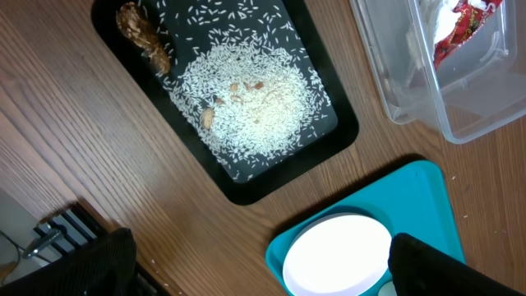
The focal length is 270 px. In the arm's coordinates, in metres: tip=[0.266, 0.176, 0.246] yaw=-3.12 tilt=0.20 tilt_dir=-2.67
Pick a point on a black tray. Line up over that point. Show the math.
Black tray: pixel (243, 193)
Spot straight below the gripper: (227, 102)
Gap right in the picture ≈ 0.018 m
Gap up in the picture ≈ -0.126 m
Picture right, in the arm's axes = (cos(yaw), sin(yaw)) = (cos(-3.12), sin(-3.12)) = (-1.000, -0.022)
Picture up, in the arm's axes = (-sin(yaw), cos(yaw)) = (0.022, -1.000)
Move = gap right × picture right + gap up × picture up = 0.018 × (-1.000, -0.022) + (-0.126) × (0.022, -1.000) = (-0.021, 0.126) m
Goal = tip + move = (0.266, 0.176) + (-0.021, 0.126) = (0.245, 0.302) m
Length of the move = √((-0.021)² + 0.126²) = 0.128 m
Lined up already (within 0.02 m)? 0.128 ≥ 0.02, so no
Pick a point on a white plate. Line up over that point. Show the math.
White plate: pixel (337, 258)
Spot straight below the gripper: (227, 102)
Gap right in the picture ≈ 0.175 m
Gap up in the picture ≈ -0.269 m
Picture right, in the arm's axes = (cos(yaw), sin(yaw)) = (cos(-3.12), sin(-3.12)) = (-1.000, -0.022)
Picture up, in the arm's axes = (-sin(yaw), cos(yaw)) = (0.022, -1.000)
Move = gap right × picture right + gap up × picture up = 0.175 × (-1.000, -0.022) + (-0.269) × (0.022, -1.000) = (-0.181, 0.265) m
Goal = tip + move = (0.266, 0.176) + (-0.181, 0.265) = (0.085, 0.441) m
Length of the move = √((-0.181)² + 0.265²) = 0.321 m
Lined up already (within 0.02 m)? 0.321 ≥ 0.02, so no
